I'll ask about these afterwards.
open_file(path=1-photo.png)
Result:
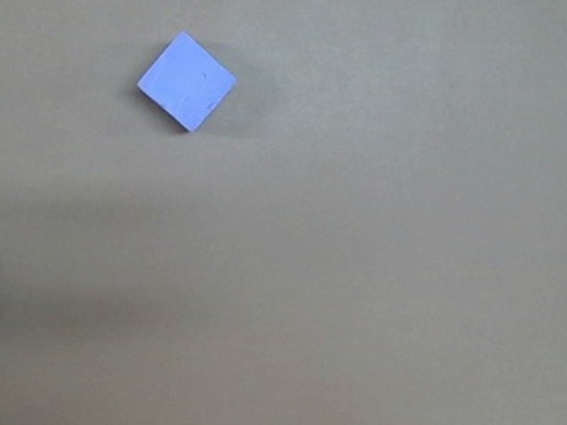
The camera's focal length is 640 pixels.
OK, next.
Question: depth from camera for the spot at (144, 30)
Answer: 0.569 metres

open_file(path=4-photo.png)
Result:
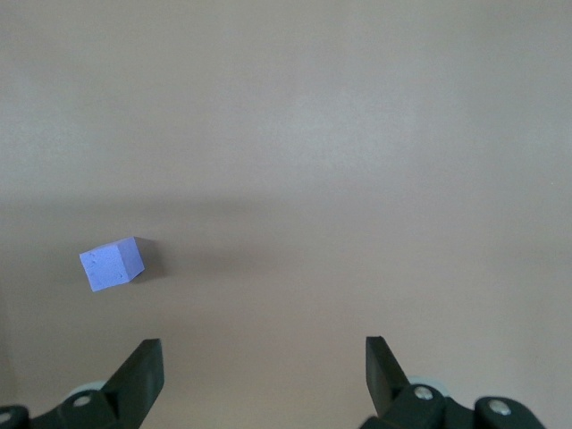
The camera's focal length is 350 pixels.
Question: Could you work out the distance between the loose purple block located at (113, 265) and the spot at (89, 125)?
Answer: 0.226 metres

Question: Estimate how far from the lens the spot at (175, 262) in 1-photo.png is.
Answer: 0.601 metres

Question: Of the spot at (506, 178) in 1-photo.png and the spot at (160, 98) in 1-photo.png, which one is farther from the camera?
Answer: the spot at (506, 178) in 1-photo.png

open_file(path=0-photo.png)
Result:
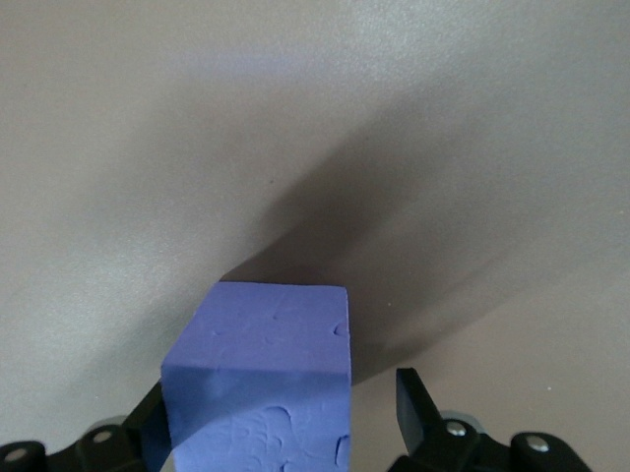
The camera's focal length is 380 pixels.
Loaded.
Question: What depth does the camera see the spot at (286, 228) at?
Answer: 0.164 metres

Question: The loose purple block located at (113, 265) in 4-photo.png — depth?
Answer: 0.514 metres

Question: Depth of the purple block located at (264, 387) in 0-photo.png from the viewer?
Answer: 0.120 metres

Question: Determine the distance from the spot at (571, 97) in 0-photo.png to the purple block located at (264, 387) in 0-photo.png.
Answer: 0.148 metres

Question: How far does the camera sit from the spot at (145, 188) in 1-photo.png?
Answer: 0.588 metres

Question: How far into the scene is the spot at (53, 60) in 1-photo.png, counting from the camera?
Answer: 0.560 metres

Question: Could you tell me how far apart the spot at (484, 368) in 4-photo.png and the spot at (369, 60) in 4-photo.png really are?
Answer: 0.589 metres

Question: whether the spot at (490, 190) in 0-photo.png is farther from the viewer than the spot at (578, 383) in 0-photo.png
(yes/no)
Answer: no

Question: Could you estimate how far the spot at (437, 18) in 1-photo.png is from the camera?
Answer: 0.607 metres

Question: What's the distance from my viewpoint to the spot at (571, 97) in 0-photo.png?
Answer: 0.138 metres

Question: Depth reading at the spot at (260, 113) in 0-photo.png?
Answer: 0.148 metres

